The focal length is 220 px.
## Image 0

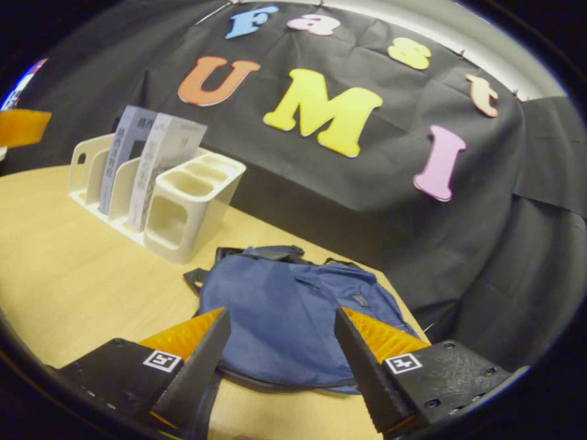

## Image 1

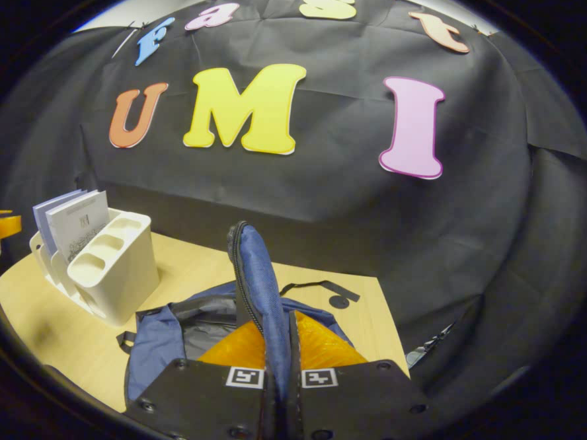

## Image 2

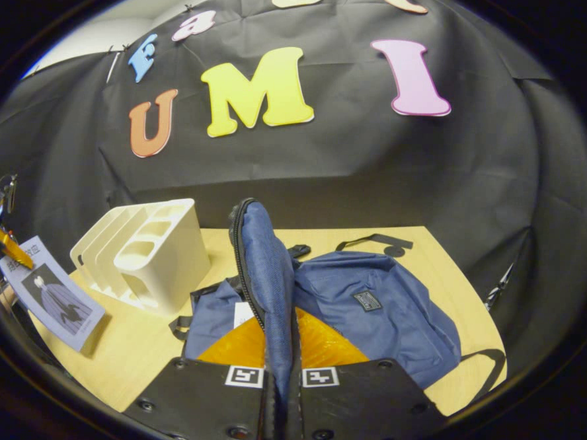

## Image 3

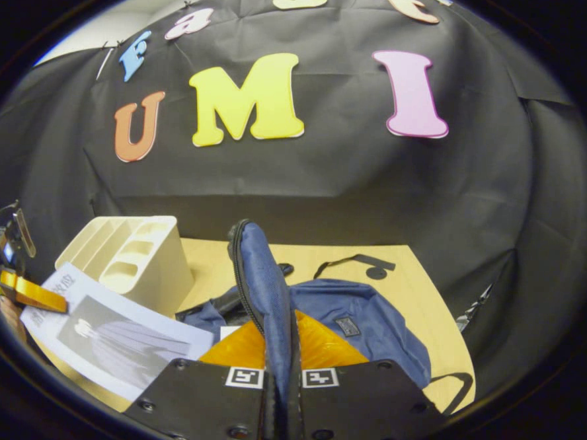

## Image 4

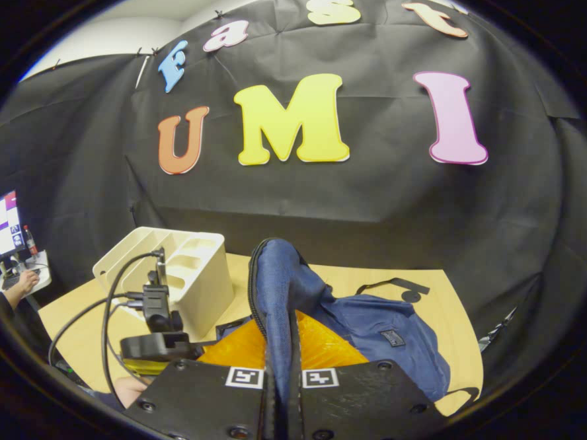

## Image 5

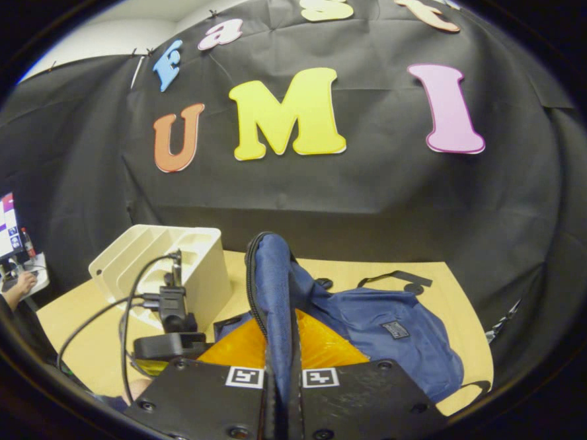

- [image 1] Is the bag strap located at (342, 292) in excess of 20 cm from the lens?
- Yes.
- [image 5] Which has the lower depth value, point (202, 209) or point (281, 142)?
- Point (281, 142).
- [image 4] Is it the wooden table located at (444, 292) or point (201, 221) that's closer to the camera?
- The wooden table located at (444, 292).
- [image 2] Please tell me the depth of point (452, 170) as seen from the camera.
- 45.0 cm.
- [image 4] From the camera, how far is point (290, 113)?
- 56.1 cm.
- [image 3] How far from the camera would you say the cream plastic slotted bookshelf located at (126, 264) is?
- 31.2 cm.
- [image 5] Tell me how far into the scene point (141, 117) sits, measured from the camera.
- 73.2 cm.
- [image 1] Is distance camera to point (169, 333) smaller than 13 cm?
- No.
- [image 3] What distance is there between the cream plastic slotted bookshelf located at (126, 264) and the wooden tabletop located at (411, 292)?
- 60.6 cm.
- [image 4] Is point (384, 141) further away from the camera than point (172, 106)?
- No.
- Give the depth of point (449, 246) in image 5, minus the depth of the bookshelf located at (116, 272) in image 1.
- 21.4 cm.
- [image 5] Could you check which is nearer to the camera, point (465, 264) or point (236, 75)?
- Point (465, 264).
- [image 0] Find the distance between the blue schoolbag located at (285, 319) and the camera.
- 24.7 cm.
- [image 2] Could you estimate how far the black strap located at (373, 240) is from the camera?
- 54.7 cm.
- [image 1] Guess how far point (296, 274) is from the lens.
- 58.9 cm.
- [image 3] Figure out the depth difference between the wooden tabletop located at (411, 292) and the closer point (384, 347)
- 16.7 cm.
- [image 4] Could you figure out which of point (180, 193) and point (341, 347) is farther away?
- Point (180, 193).
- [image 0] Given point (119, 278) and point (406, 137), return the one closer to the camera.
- Point (119, 278).
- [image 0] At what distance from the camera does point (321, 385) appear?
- 16.9 cm.
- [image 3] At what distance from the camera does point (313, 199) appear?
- 56.6 cm.
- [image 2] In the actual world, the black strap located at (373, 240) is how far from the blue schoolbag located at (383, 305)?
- 27.2 cm.
